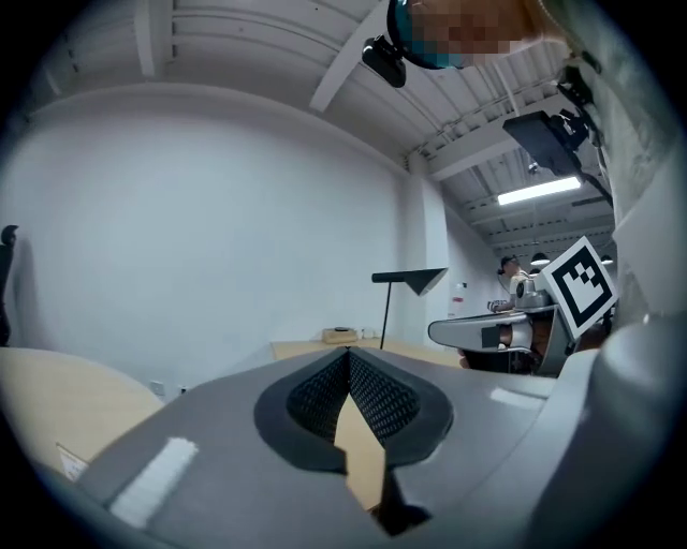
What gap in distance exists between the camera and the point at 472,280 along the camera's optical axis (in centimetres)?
278.1

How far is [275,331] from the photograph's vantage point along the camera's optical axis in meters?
0.96

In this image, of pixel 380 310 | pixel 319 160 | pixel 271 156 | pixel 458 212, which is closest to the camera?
pixel 271 156

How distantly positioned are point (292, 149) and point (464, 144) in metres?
1.84

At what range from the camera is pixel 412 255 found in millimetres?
1573

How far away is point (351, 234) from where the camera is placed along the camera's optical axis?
128.8 cm

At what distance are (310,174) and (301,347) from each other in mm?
1225

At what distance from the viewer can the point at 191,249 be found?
2.358 ft

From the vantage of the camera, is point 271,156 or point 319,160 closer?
point 271,156

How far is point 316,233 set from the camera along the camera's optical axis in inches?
44.43

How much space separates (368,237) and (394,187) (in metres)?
0.75

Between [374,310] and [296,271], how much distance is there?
0.75m

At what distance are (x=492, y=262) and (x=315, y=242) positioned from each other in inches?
213.54

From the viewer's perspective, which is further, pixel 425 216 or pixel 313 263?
pixel 425 216

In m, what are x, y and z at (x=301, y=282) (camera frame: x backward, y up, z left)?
(-1.066, -0.063, 0.278)

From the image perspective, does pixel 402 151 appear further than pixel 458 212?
No

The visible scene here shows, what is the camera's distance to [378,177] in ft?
4.86

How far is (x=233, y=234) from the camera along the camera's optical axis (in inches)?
33.46

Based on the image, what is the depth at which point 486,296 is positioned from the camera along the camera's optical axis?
11.077 ft

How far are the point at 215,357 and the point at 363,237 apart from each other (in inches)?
54.00

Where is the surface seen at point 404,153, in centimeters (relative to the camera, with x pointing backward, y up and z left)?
(-161.9, 143.7, -73.9)

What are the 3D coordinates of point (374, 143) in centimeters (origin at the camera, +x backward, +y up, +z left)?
(-133.7, 129.2, -31.2)

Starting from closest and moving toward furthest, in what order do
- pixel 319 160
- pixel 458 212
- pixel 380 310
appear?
pixel 319 160 < pixel 380 310 < pixel 458 212
